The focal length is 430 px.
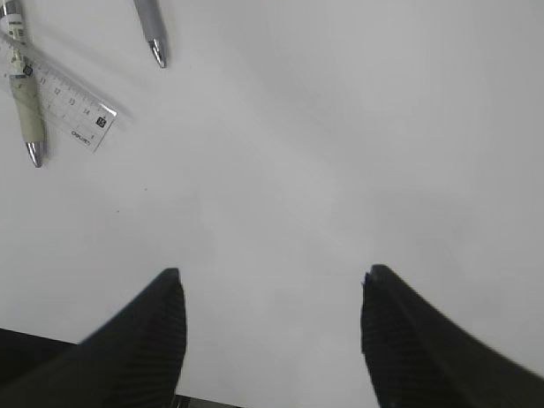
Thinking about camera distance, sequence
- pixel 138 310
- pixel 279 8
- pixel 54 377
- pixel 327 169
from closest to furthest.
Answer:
pixel 54 377 < pixel 138 310 < pixel 279 8 < pixel 327 169

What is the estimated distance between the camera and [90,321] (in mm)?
311

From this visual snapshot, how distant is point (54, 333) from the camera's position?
313mm

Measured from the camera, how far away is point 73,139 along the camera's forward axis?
0.274 m

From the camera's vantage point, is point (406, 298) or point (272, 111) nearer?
point (406, 298)

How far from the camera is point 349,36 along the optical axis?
10.24 inches

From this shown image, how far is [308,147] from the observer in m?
0.279

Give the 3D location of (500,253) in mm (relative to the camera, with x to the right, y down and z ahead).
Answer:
(158, 34, 303)

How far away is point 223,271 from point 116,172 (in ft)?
0.319

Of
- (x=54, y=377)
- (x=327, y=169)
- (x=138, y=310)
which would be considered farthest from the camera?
(x=327, y=169)

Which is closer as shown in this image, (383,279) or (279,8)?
(383,279)

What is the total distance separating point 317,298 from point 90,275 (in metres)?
0.157

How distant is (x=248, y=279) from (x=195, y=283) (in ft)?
0.121

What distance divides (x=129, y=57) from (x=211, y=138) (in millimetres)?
68

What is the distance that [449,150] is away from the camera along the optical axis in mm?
281

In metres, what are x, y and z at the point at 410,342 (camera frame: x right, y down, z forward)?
(0.027, 0.027, 0.085)

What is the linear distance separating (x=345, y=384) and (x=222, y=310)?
11.0 cm

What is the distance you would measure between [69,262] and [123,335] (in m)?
0.240

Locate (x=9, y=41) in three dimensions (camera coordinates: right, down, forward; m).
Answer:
(-0.149, -0.092, 0.246)

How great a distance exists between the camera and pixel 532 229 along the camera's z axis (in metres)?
0.298

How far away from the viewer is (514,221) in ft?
0.971

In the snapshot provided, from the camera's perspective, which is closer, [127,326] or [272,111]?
[127,326]

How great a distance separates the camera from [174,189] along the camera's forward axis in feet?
0.934
